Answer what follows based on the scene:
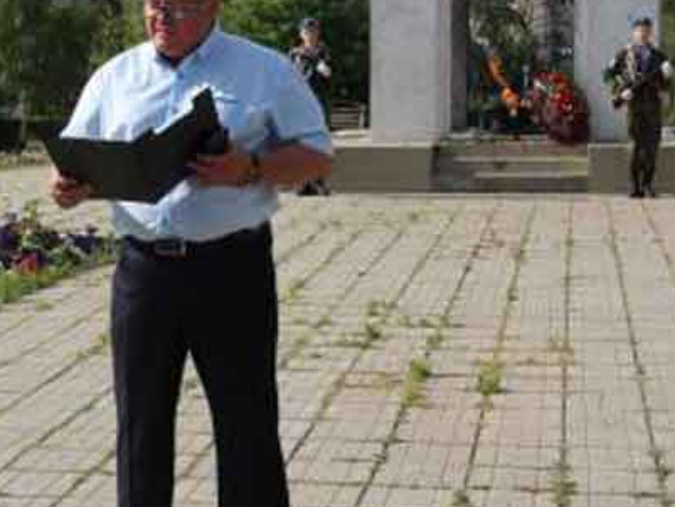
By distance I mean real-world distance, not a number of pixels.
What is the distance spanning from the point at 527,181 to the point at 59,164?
41.3 ft

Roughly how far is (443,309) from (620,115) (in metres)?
8.59

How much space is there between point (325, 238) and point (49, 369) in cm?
506

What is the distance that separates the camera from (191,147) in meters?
3.48

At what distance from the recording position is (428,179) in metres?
15.9

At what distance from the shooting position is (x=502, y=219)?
13180 mm

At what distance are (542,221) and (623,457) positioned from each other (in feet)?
25.2

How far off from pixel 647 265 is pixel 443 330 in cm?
288

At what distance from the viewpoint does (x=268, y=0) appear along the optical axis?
53.2 m

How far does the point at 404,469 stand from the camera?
17.3 feet

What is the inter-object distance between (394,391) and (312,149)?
289 centimetres

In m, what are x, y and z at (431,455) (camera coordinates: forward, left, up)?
(5.44, -0.36, -0.77)

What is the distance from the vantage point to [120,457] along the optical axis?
13.2 ft

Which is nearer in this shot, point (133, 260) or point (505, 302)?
point (133, 260)

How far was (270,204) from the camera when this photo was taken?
12.6 feet

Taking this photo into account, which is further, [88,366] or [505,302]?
[505,302]

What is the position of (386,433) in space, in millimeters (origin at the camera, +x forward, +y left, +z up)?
(5755, -196, -729)

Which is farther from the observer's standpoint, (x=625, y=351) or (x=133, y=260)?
(x=625, y=351)

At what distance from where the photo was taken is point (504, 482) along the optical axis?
5.10 m

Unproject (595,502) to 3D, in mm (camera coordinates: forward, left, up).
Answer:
(4869, -871, -843)

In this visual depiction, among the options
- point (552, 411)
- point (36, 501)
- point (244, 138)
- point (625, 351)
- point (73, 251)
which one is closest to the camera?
point (244, 138)

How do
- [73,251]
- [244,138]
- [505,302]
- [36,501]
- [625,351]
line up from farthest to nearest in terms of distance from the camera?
[73,251] > [505,302] > [625,351] > [36,501] > [244,138]

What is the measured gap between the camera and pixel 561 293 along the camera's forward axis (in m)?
8.98
